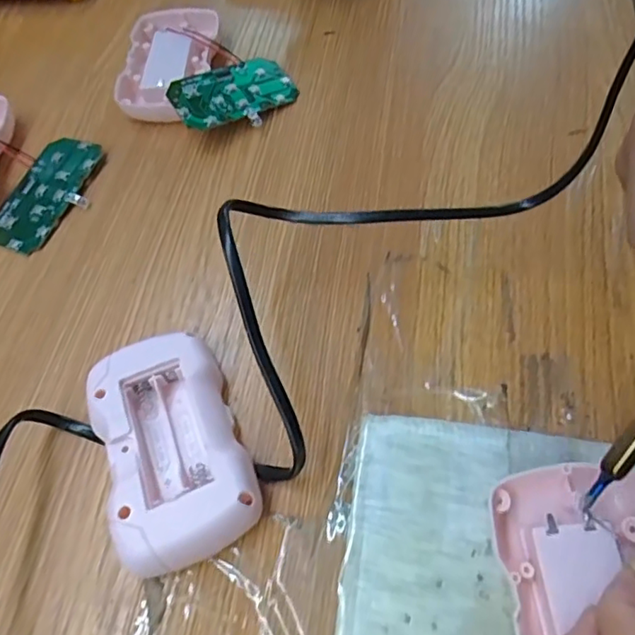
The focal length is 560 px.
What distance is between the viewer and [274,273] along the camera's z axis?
0.893 ft

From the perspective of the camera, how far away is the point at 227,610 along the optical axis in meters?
0.21

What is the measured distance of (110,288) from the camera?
0.27 meters

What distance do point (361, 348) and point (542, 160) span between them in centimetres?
14.2

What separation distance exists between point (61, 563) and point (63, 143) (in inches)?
8.61

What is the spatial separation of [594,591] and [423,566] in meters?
0.05

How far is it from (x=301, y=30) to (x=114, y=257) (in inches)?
7.79

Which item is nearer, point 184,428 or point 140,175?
point 184,428

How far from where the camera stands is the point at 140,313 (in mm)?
264

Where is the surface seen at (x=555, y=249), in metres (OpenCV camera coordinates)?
(0.113, -0.033, 0.264)

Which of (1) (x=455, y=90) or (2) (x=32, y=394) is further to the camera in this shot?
(1) (x=455, y=90)

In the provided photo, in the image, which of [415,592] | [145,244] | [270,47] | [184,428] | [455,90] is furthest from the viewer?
[270,47]

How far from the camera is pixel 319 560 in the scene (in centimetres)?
21.1

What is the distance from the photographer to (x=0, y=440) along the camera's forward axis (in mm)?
225

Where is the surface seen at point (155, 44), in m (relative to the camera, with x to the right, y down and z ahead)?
(-0.103, -0.173, 0.335)

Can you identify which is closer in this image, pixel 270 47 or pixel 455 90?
pixel 455 90

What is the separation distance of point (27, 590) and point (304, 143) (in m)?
0.24

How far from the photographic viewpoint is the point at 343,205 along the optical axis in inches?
11.19

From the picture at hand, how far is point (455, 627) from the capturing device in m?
0.20

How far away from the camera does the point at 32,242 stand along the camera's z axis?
286mm

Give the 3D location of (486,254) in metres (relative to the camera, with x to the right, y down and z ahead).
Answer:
(0.081, -0.031, 0.266)

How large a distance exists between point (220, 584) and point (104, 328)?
12.1 centimetres

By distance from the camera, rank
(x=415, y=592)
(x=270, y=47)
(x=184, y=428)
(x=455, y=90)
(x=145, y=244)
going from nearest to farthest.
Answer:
(x=415, y=592) < (x=184, y=428) < (x=145, y=244) < (x=455, y=90) < (x=270, y=47)
